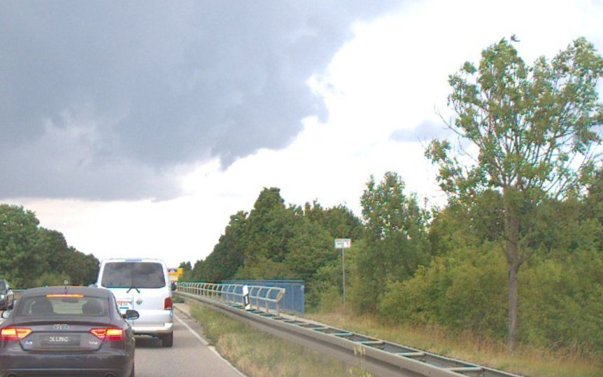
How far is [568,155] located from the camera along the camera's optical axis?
83.0 feet

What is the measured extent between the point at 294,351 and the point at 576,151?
8530 millimetres

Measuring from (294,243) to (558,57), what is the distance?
51.6 meters

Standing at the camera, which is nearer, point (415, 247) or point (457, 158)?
point (457, 158)

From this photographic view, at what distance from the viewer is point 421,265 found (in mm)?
32799

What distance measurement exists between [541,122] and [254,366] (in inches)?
313

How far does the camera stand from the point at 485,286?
2765 cm

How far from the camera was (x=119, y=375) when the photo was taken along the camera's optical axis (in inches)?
534

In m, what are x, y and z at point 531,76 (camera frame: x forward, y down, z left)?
(24.92, -2.23, -4.84)

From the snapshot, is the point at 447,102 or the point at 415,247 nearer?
the point at 447,102

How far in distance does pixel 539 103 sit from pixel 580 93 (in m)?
0.99

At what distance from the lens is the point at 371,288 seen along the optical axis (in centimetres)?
3668

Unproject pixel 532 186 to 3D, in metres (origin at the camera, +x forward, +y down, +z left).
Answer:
(23.82, -0.01, -4.67)

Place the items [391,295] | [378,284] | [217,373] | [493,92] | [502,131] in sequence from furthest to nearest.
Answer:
[378,284], [391,295], [493,92], [502,131], [217,373]

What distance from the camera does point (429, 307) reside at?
32.3 meters

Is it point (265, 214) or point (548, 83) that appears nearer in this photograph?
point (548, 83)

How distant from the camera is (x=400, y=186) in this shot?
1527 inches

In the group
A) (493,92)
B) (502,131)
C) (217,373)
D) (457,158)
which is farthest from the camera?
(457,158)

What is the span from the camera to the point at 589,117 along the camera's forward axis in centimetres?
2308

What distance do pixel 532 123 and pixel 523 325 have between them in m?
4.03

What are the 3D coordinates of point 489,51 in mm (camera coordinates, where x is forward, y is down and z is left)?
(25317, -2784, -4005)

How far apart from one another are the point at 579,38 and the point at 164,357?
10388mm

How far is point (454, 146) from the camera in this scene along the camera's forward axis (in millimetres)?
26315
